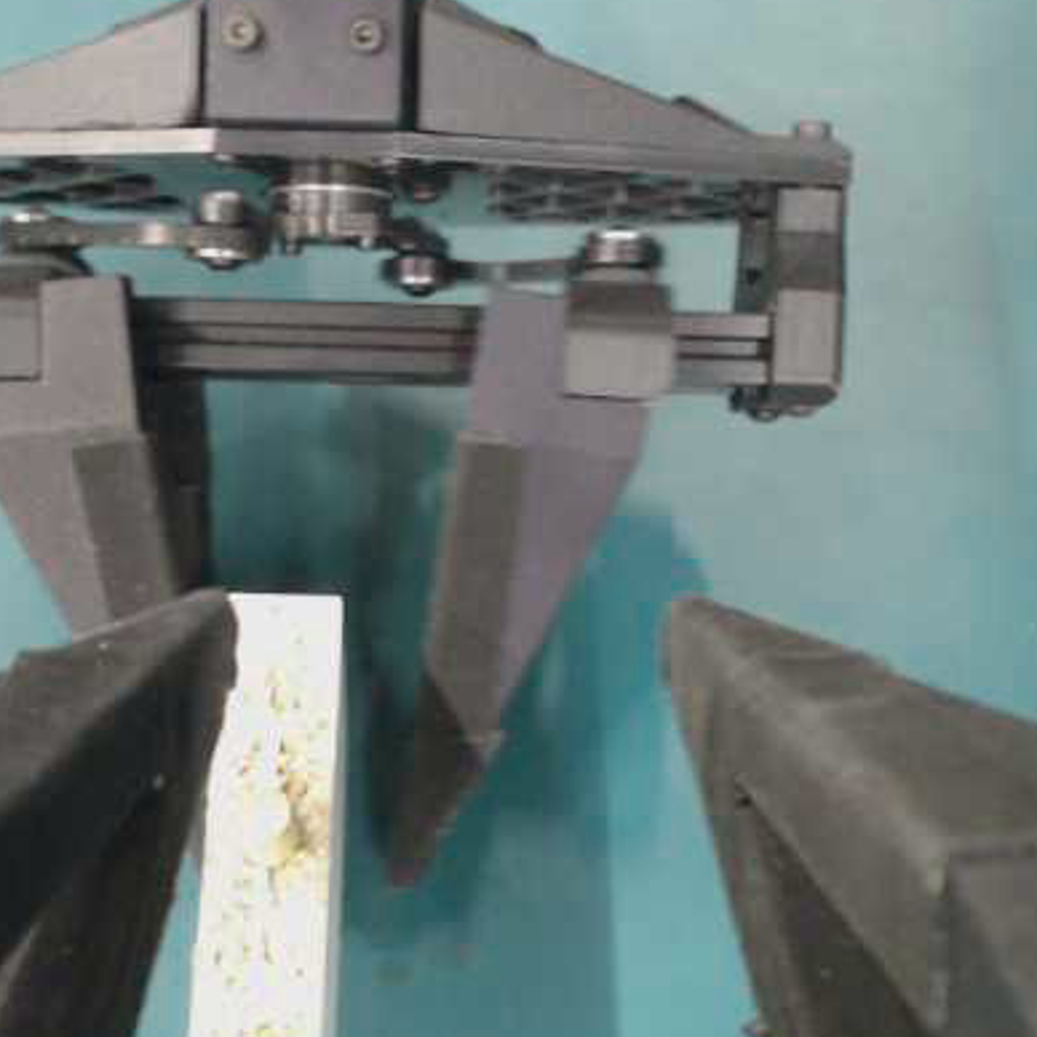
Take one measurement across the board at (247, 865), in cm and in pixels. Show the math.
Physical span ~ 1.7 cm
Edge pixels: (200, 864), (334, 869)
Apparent span = sqrt((334 - 200)**2 + (869 - 864)**2) = 134 px
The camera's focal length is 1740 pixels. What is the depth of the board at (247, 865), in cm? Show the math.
Depth = focal length * physical span / apparent span = 1740 * 1.7 / 134 = 22.1 cm
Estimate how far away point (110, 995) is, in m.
0.131
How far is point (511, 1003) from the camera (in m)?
0.268
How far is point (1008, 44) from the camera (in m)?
0.369
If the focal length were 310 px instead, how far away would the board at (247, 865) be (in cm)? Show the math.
Depth = focal length * physical span / apparent span = 310 * 1.7 / 134 = 3.9 cm
